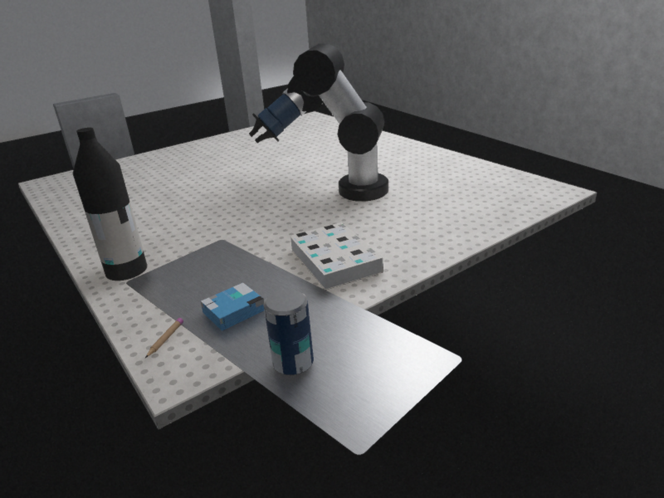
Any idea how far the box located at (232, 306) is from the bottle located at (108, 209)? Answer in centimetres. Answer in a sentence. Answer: The box located at (232, 306) and the bottle located at (108, 209) are 32.9 cm apart.
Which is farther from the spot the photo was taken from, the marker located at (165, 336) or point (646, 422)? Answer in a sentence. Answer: Of the marker located at (165, 336) and point (646, 422), the more remote from the camera is point (646, 422).
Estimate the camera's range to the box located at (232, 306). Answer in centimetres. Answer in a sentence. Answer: The box located at (232, 306) appears at a camera distance of 92.7 cm.
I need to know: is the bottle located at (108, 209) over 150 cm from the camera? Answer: No
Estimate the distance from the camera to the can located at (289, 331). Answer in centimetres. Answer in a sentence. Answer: The z-distance from the camera to the can located at (289, 331) is 75.5 cm.
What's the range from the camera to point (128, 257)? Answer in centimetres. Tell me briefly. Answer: The camera is separated from point (128, 257) by 107.1 cm.
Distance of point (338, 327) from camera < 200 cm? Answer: Yes
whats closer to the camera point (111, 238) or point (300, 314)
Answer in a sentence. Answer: In the comparison between point (111, 238) and point (300, 314), the closer to the camera is point (300, 314).
